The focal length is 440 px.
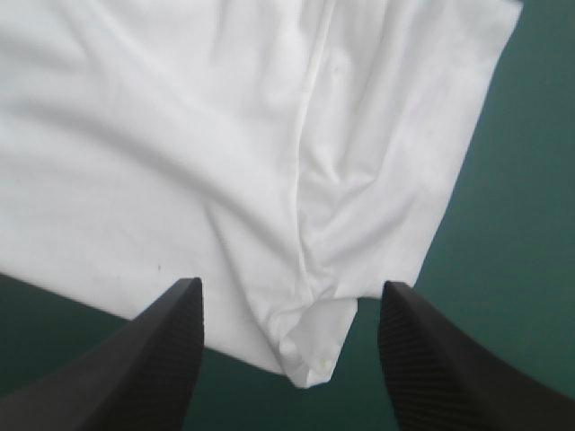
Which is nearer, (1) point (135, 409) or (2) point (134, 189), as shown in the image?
(1) point (135, 409)

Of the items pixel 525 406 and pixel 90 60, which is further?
pixel 90 60

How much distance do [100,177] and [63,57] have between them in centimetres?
8.0

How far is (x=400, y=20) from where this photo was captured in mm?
269

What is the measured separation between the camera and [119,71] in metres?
0.28

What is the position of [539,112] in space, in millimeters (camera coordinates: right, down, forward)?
(151, -49, 267)

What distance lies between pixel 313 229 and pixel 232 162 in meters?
0.07

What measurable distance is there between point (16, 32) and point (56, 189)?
0.346 feet

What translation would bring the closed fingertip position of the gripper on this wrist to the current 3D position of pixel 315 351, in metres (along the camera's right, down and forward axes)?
(0.018, 0.068, 0.163)

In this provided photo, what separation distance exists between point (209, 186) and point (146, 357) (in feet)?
0.67

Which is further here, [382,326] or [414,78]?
[414,78]

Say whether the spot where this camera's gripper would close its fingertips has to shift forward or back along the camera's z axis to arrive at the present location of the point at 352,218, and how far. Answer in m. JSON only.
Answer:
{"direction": "forward", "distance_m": 0.156}

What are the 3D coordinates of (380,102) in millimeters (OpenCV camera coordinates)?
(58, -56, 271)

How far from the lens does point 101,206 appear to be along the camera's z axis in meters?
0.29

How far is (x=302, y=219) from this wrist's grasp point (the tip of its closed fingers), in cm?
16.0

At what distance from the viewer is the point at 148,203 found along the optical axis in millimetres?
286

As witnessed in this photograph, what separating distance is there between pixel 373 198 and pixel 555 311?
12.9cm

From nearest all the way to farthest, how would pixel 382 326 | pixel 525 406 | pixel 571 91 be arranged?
1. pixel 525 406
2. pixel 382 326
3. pixel 571 91

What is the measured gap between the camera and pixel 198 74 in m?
0.28

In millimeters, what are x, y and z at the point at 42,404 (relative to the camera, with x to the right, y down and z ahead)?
(-35, 30, 64)

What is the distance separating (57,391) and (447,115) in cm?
25.4

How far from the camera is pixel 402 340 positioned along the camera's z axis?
0.10 meters

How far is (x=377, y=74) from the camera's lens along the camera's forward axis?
27.1 cm

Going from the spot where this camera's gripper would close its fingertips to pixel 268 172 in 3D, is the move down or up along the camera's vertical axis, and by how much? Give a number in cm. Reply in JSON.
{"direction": "up", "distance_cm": 4.6}

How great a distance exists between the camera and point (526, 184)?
0.27 m

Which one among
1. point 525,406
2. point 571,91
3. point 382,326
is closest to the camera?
point 525,406

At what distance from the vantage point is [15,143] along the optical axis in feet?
0.96
